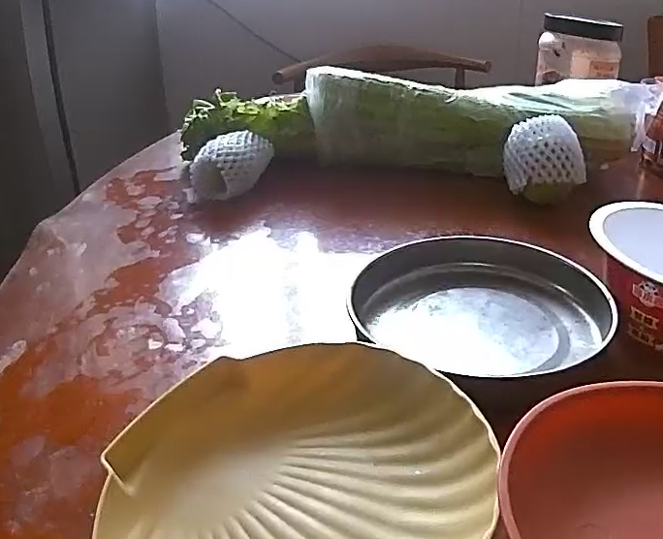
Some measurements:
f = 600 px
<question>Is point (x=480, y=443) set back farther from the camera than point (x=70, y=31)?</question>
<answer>no</answer>
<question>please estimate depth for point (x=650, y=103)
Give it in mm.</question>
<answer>473 millimetres</answer>
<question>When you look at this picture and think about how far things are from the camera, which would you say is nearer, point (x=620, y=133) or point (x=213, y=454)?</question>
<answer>point (x=213, y=454)</answer>
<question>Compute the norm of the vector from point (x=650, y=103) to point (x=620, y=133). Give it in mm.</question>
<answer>55 millimetres</answer>
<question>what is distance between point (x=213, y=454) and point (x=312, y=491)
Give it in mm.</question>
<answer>46 millimetres</answer>
